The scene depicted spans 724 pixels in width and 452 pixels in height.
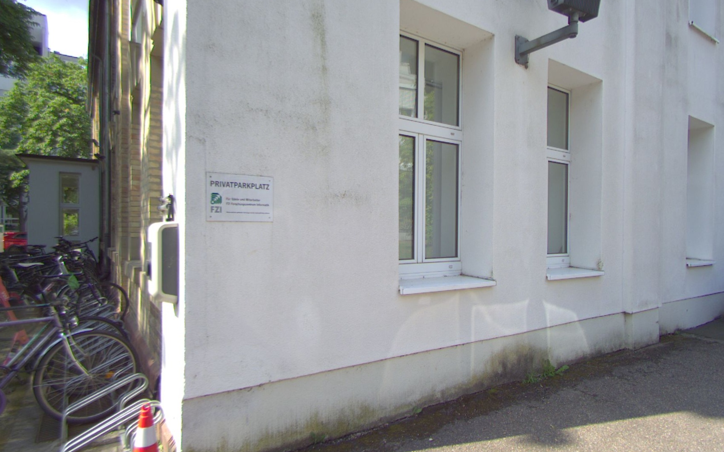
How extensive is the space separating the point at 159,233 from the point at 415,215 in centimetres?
760

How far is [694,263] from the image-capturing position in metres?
6.74

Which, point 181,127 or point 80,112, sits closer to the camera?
point 181,127

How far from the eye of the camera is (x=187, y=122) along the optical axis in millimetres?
6782

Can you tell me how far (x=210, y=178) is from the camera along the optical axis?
5548 mm

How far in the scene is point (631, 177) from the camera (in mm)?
5450

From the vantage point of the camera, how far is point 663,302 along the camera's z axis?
5.82 m

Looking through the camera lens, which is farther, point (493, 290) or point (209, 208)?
point (209, 208)

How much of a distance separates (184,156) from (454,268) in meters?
5.28

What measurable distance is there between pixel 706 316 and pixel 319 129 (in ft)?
25.8

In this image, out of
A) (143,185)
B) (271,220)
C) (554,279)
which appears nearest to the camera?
(271,220)

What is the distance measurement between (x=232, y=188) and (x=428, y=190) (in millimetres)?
2670

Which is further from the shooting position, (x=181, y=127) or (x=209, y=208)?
(x=181, y=127)

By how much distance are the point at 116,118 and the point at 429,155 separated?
67.4 feet

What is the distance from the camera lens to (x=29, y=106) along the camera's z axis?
32.7 metres

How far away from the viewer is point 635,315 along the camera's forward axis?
5595 millimetres

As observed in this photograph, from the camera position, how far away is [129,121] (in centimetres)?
1519

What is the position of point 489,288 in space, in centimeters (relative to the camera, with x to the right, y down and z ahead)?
(118, 55, 383)

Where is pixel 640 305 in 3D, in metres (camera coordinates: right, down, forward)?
(3.84, 1.06, 5.65)

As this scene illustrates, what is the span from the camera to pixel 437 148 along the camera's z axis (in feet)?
11.5

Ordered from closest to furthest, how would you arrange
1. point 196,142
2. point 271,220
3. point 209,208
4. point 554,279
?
point 271,220 → point 554,279 → point 209,208 → point 196,142

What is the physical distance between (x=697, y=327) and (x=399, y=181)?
631 cm

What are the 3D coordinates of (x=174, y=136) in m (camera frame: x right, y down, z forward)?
(-3.20, -1.46, 7.23)
